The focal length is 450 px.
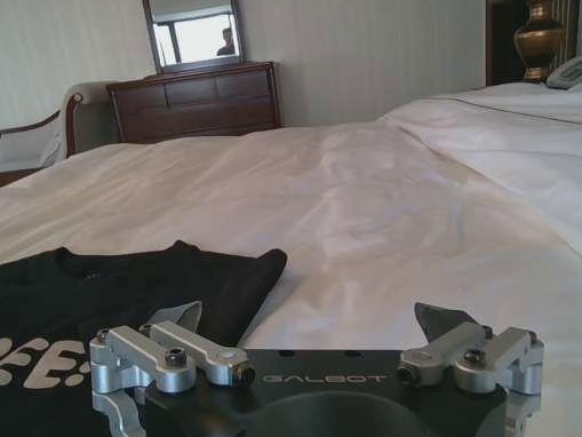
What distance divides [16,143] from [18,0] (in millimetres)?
1097

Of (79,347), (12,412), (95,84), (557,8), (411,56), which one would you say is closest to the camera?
(12,412)

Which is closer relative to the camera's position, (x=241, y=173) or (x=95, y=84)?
(x=241, y=173)

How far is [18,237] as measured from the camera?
28.46 inches

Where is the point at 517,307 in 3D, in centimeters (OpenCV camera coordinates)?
(18.7, 7.3, 37.1)

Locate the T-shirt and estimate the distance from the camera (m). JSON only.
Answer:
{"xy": [64, 295], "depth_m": 0.494}

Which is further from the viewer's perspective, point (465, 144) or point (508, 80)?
point (508, 80)

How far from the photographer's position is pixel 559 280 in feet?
1.335

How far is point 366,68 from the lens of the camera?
3.416m

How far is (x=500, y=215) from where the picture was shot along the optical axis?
2.041 ft

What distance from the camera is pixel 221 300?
452 millimetres

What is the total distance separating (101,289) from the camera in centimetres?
49.6

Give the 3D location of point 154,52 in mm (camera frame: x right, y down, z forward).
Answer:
(-1042, -1275, 3378)

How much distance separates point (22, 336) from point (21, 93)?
3.864m

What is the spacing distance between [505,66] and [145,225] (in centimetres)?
330.1

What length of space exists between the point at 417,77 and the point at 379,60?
1.081 feet

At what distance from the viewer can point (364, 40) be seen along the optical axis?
11.007ft

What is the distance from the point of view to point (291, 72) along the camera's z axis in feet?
11.321
